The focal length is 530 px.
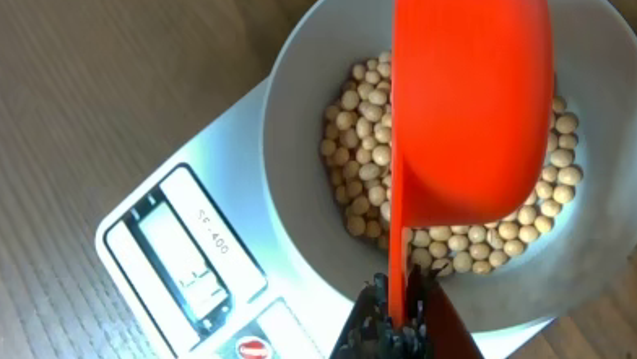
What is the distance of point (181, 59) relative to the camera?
27.3cm

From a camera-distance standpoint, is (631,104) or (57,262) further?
(57,262)

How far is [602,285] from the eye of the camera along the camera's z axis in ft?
0.452

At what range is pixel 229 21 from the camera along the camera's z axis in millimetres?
268

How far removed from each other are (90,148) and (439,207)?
0.747 ft

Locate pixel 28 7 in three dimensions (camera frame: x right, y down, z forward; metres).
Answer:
(-0.155, -0.094, 0.298)

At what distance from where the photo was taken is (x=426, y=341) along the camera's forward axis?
0.073 m

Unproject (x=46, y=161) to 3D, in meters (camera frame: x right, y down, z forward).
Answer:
(-0.136, -0.010, 0.285)

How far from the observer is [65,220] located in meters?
0.279

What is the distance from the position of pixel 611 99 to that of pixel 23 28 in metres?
0.293

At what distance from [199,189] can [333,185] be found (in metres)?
0.075

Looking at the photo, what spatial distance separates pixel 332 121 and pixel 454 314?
0.390ft

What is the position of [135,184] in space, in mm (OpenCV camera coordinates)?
(-88, 2, 272)

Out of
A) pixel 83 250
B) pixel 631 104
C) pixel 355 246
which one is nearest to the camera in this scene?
pixel 631 104

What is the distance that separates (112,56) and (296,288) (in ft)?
0.514

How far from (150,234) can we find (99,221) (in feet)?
0.139

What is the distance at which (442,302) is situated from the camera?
8.5 centimetres

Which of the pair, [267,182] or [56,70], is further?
[56,70]

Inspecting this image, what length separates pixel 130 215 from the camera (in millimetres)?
251

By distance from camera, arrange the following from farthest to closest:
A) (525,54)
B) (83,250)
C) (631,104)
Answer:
(83,250)
(631,104)
(525,54)

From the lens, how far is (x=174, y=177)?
24.3 cm

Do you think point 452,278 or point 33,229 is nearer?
point 452,278

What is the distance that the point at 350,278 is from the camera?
166 millimetres
